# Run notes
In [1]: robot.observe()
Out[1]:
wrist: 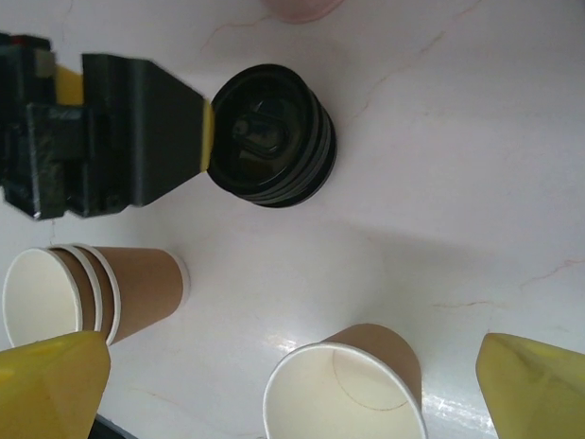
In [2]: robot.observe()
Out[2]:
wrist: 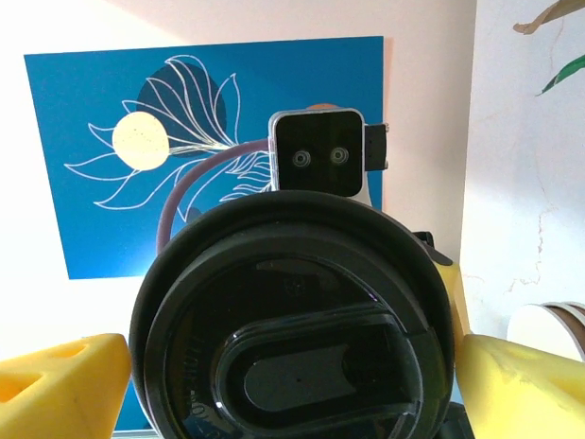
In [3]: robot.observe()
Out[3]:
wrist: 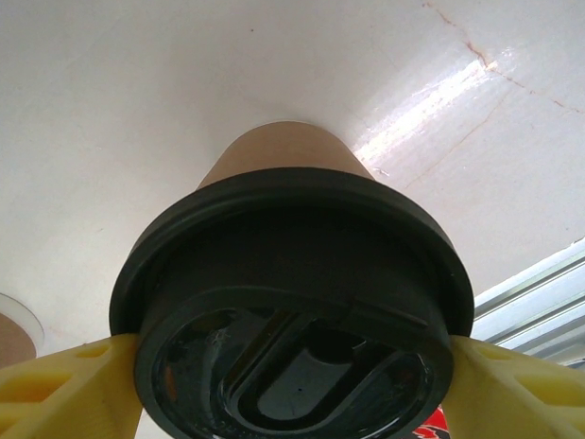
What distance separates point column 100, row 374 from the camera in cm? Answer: 7.1 centimeters
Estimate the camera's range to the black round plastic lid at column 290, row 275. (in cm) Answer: 6.7 centimeters
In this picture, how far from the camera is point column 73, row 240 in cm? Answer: 18.6 centimeters
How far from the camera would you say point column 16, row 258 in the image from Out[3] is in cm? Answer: 19.1 centimeters
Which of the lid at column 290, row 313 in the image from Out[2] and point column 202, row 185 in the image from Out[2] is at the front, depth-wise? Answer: The lid at column 290, row 313 in the image from Out[2]
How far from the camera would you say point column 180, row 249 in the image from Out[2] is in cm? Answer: 9.0 centimeters
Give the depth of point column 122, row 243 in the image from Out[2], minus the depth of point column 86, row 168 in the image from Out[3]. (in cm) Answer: 52.5 centimeters
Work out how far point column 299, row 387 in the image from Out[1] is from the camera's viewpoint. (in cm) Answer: 22.5 centimeters
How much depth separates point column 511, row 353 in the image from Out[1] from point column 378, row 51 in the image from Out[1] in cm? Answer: 18.5 centimeters
